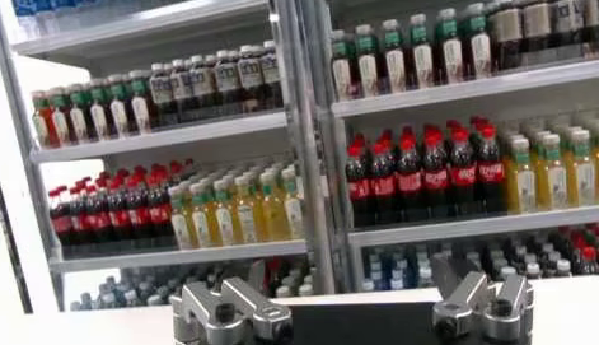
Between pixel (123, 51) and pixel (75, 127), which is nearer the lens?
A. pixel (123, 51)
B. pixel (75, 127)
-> B.
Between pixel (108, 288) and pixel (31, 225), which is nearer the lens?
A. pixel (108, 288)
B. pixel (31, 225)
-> A.
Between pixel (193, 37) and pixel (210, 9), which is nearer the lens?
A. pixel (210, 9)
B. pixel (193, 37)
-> A.
